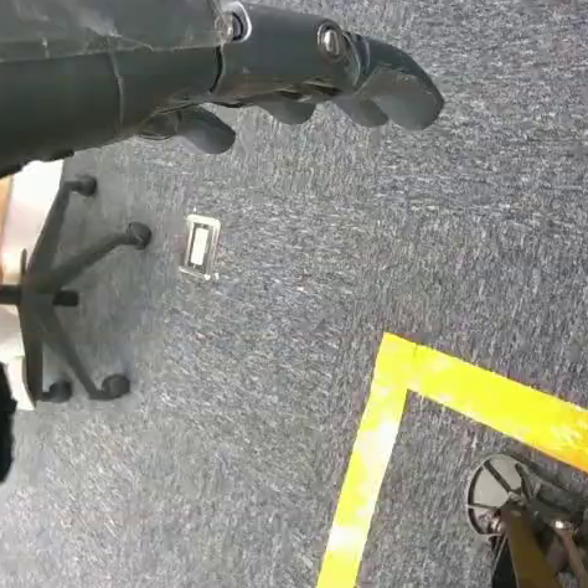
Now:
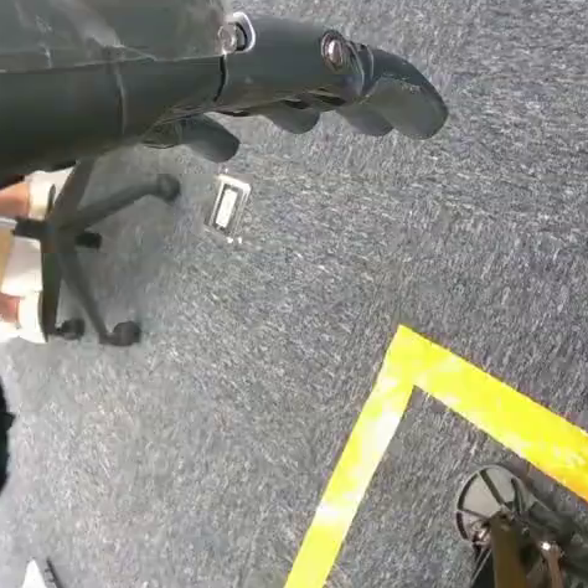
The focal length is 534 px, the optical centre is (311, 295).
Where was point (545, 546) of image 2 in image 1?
[558, 525]
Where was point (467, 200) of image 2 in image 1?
[430, 202]
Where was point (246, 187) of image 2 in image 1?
[216, 223]
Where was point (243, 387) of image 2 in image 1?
[240, 421]
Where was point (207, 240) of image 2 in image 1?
[185, 280]
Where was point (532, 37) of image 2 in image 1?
[467, 41]
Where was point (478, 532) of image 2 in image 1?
[491, 523]
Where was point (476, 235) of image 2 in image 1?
[444, 233]
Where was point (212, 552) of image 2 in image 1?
out of view
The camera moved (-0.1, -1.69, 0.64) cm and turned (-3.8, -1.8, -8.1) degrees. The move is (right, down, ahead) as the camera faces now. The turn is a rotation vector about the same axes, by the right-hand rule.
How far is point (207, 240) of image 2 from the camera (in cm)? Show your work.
Match in image 1: (185, 280)
Lens distortion: small
Without the rotation = (185, 280) rotated by (3.8, 1.8, 8.1) degrees = (208, 228)
Shift in y = 228 - 240 = -12 px
Pixels from centre = 228 - 295 = -67 px
Depth = (focal length × move down - pixels from centre × move ahead) / shift = (534 × (-1.69) - (-67) × 0.64) / (-12) = (-902.46 - (-42.88)) / (-12) = -859.58 / (-12) = 71.6 cm
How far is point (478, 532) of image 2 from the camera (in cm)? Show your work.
Match in image 1: (491, 523)
Lens distortion: small
Without the rotation = (491, 523) rotated by (3.8, 1.8, 8.1) degrees = (474, 508)
Shift in y = 508 - 532 = -24 px
Pixels from centre = 508 - 295 = 213 px
Depth = (focal length × move down - pixels from centre × move ahead) / shift = (534 × (-1.69) - 213 × 0.64) / (-24) = (-902.46 - 136.32) / (-24) = -1038.78 / (-24) = 43.3 cm
